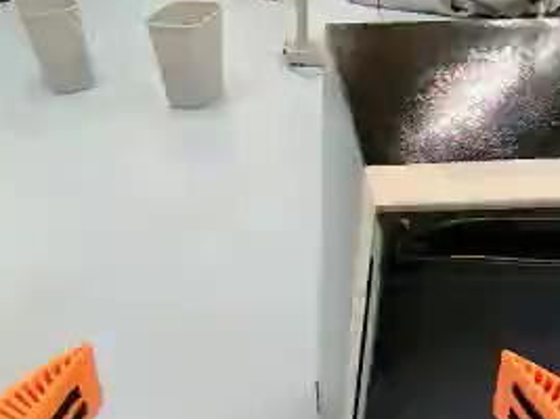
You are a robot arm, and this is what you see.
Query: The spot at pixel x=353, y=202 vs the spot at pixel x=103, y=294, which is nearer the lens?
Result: The spot at pixel x=353, y=202
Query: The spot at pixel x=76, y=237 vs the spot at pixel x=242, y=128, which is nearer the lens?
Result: The spot at pixel x=76, y=237
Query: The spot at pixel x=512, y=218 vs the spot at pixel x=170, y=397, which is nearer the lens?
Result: The spot at pixel x=512, y=218
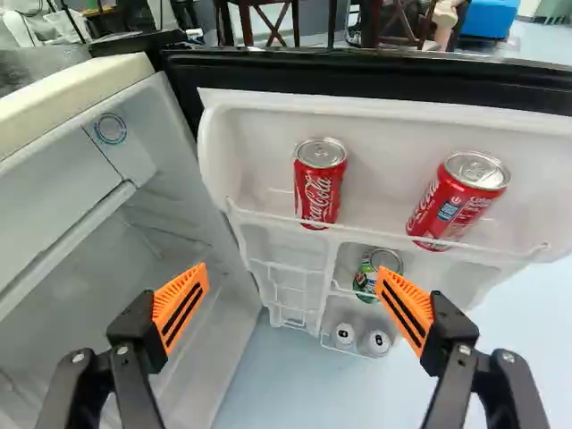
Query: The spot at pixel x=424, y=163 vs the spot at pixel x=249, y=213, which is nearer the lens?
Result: The spot at pixel x=424, y=163
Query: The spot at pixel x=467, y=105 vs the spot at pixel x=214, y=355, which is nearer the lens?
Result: The spot at pixel x=467, y=105
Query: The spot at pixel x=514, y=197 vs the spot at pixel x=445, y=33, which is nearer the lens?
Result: The spot at pixel x=514, y=197
